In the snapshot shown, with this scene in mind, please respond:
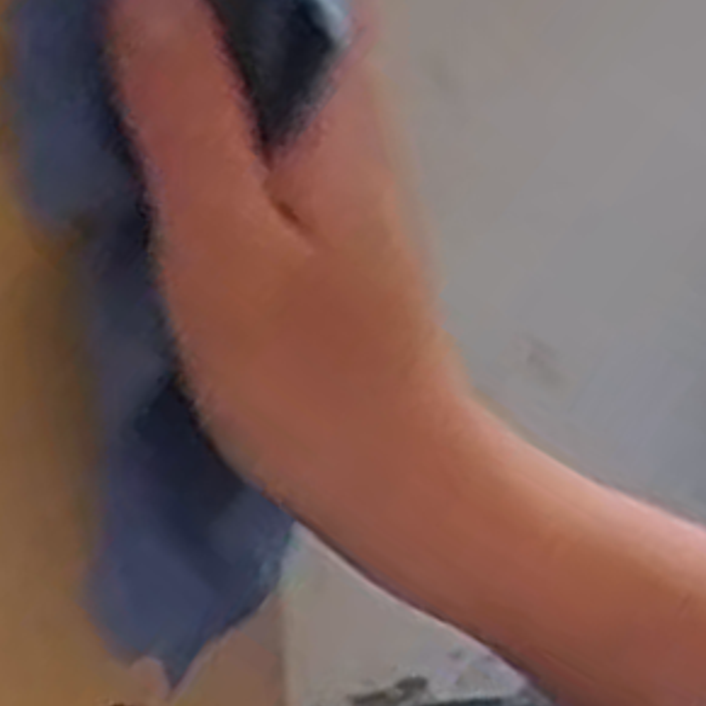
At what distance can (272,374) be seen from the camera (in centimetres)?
30.2

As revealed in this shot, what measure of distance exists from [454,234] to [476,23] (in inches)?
7.44

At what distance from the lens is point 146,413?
31.1 centimetres

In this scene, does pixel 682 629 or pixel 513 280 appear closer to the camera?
pixel 682 629

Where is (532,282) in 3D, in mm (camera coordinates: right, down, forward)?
(130, -51, 1283)

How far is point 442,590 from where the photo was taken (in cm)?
33.2

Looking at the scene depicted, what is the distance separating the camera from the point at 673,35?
1068mm

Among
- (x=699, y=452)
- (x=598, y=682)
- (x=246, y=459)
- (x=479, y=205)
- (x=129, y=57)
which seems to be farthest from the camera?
(x=699, y=452)

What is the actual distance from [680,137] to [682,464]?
0.343 m

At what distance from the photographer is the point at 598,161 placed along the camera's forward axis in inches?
46.30

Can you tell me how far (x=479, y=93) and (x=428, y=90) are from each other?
3.7 centimetres

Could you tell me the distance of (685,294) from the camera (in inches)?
49.94

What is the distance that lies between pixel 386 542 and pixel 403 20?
0.826m

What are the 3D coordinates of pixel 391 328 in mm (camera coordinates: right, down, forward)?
(7, -4, 308)

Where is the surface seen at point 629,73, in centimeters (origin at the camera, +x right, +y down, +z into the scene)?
(17.4, -17.5, 110.5)

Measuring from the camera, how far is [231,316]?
0.296 metres

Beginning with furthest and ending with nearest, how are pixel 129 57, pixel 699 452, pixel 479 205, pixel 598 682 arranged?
1. pixel 699 452
2. pixel 479 205
3. pixel 598 682
4. pixel 129 57

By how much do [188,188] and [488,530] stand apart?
0.092m

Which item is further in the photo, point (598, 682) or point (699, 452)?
point (699, 452)

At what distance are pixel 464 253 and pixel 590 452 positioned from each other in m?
0.224

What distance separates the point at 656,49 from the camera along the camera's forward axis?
3.551 feet

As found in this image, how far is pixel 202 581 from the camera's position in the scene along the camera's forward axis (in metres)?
0.343

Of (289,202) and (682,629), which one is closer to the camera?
(289,202)
